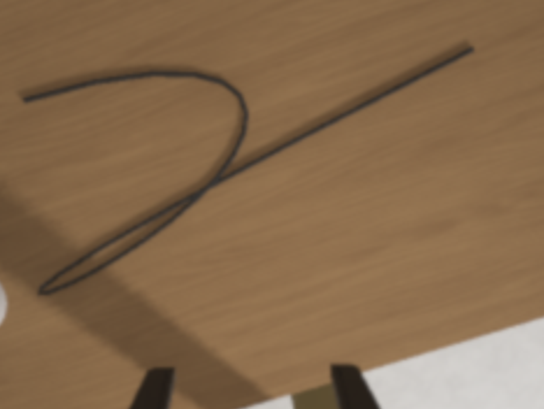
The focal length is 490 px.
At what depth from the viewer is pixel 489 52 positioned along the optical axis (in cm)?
34.3

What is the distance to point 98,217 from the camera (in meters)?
0.347

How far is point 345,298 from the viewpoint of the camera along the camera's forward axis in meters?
0.385

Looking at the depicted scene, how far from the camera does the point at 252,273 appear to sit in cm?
37.1

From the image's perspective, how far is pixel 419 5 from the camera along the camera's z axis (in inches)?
13.01
